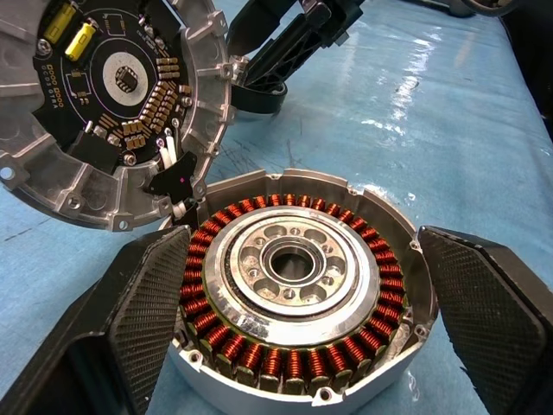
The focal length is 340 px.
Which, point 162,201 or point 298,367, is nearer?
point 298,367

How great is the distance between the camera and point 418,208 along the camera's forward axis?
0.603ft

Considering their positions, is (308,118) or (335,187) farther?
(308,118)

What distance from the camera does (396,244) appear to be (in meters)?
0.127

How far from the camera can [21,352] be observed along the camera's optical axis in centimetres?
11.2

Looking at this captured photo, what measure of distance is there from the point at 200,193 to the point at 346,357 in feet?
0.247

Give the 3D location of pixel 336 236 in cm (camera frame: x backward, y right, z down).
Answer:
(-12.5, 2.1, 1.0)

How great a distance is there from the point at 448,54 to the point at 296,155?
0.943 ft

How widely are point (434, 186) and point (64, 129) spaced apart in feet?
0.608

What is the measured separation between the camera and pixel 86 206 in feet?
0.304

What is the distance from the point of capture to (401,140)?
0.775ft

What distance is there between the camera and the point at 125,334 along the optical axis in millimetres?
62

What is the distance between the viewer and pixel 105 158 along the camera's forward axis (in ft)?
0.321

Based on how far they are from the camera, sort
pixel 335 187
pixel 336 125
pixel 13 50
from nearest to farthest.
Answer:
pixel 13 50
pixel 335 187
pixel 336 125

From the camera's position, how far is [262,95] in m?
0.224

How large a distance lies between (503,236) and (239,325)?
0.481 feet

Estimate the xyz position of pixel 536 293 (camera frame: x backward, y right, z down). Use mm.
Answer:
(-63, 48, 16)

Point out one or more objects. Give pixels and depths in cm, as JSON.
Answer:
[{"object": "motor housing", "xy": [302, 345], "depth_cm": 9.6}, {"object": "lid", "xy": [104, 104], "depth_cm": 9.6}]
